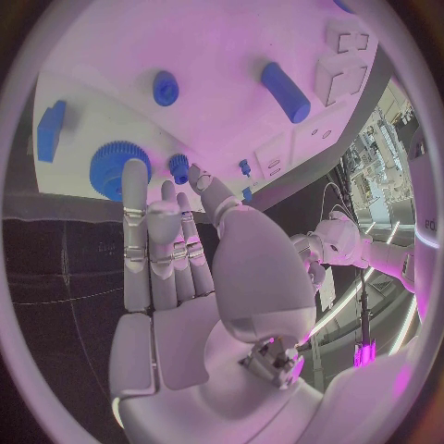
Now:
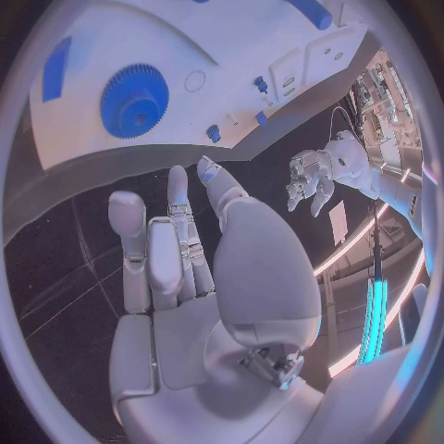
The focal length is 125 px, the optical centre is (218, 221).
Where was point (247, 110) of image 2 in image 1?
[231, 187]
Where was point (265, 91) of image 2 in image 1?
[247, 174]
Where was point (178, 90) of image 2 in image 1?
[161, 167]
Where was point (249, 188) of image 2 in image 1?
hidden
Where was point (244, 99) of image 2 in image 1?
[228, 178]
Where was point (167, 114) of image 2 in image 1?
[151, 184]
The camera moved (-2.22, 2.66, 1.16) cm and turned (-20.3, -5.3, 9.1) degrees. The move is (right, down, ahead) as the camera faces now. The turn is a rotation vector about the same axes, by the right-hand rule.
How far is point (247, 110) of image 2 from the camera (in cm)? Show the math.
Match in image 1: (231, 187)
Lens distortion: too large to triangulate
Depth by eye ≈ 19.9 cm
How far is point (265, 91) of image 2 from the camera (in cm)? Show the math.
Match in image 1: (247, 174)
Lens distortion: too large to triangulate
Depth by eye ≈ 13.3 cm
